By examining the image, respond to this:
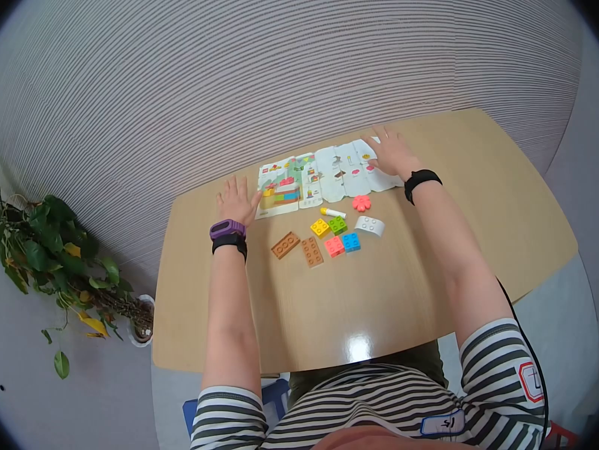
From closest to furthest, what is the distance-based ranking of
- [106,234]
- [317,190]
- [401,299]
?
1. [401,299]
2. [317,190]
3. [106,234]

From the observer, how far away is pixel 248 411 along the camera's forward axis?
0.187m

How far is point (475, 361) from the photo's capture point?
0.478 feet

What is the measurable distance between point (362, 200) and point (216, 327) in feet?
1.271

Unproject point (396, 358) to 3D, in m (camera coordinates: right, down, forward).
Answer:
(0.214, 0.289, 0.411)

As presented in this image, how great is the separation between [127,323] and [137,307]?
0.477 feet

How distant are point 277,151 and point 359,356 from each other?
1.923 ft

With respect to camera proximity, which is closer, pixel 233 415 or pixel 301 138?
pixel 233 415

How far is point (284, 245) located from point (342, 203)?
0.162 m

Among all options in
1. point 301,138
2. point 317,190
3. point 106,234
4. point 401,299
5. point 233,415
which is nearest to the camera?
point 233,415

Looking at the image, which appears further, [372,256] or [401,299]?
[372,256]

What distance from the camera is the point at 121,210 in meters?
0.757

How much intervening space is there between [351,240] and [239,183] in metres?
0.278

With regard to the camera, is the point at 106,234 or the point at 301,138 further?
the point at 106,234

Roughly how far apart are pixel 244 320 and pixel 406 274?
11.91 inches

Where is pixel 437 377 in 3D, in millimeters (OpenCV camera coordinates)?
(310, 338, 361)

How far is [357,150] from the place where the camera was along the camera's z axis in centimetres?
60.1

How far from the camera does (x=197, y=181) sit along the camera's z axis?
736 millimetres

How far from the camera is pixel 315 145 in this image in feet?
2.171

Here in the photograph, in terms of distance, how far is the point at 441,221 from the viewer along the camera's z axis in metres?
0.264

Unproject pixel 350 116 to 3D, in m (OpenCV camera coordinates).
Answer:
(0.152, -0.317, 0.615)

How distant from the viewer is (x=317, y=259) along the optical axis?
468 mm

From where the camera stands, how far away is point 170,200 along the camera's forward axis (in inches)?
31.00
